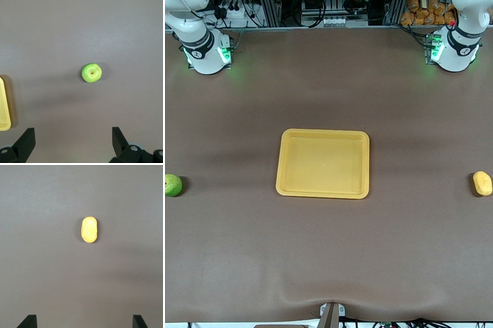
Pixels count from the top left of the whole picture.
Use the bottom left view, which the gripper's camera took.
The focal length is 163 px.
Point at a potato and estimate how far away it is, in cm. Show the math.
Location: (90, 229)
Opposite edges: (89, 216), (89, 243)
Apparent size = 243 − 216 = 27 px
Physical size ≈ 9.2 cm
Distance from the camera = focal length × physical size / apparent size = 163 × 9.2 / 27 = 55.5 cm
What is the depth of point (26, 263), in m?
0.652
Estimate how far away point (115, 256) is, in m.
0.638
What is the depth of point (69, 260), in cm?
64.6
